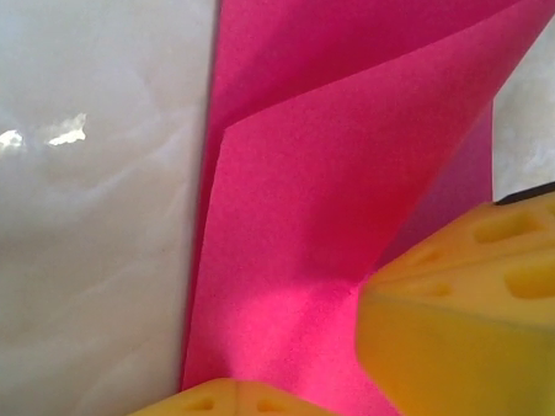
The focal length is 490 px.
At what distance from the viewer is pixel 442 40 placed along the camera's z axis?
12.1 cm

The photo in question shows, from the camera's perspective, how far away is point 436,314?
0.235 feet

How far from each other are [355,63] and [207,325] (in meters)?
0.060

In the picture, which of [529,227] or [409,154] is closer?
[529,227]

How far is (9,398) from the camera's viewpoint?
0.066 metres

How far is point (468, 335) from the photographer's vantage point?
0.217 ft

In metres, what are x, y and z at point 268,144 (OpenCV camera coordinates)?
(-0.002, -0.012, 0.090)

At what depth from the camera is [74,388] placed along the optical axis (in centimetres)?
7.2

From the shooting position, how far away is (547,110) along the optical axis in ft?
0.557

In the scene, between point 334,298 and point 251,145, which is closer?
point 251,145

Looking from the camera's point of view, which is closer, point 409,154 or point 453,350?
point 453,350

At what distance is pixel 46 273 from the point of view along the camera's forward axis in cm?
6.7

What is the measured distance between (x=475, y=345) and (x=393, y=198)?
0.182 feet

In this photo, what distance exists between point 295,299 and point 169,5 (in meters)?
0.060

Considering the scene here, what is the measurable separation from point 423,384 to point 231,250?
38 millimetres

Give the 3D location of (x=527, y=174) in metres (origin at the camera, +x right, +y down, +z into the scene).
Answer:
(0.082, -0.011, 0.167)

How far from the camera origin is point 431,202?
128 mm

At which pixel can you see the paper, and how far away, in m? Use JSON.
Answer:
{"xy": [339, 163], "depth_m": 0.102}
